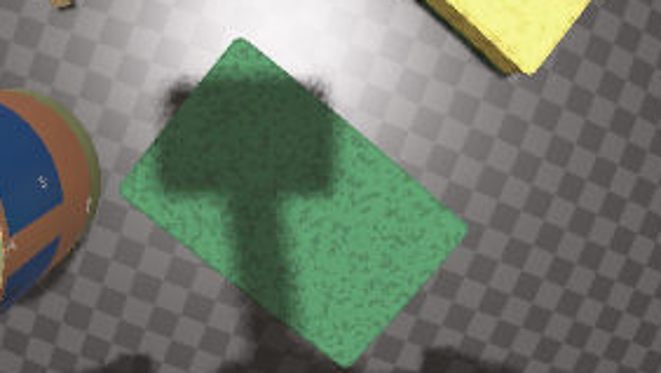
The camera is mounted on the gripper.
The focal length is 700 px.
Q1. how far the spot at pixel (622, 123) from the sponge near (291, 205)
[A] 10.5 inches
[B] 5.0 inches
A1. B

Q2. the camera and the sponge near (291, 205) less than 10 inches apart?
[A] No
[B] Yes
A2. B

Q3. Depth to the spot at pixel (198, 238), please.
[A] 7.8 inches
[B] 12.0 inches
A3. A

